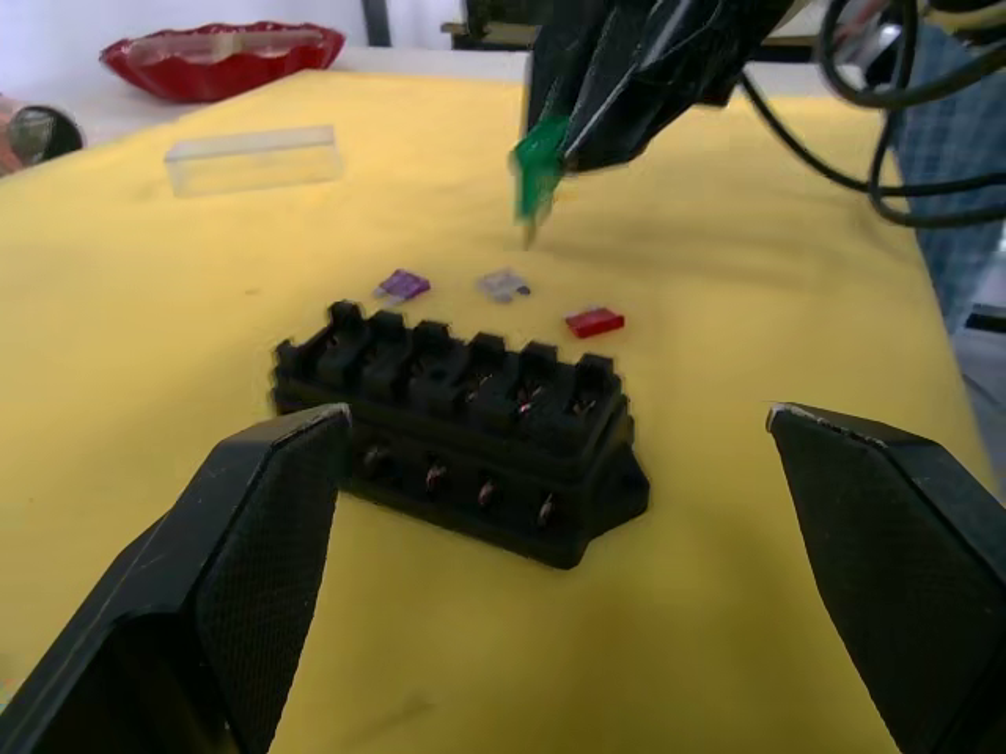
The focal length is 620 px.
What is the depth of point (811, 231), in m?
0.27
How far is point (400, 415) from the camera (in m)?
0.15
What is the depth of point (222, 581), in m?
0.06
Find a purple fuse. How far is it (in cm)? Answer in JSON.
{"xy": [403, 286], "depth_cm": 24.8}
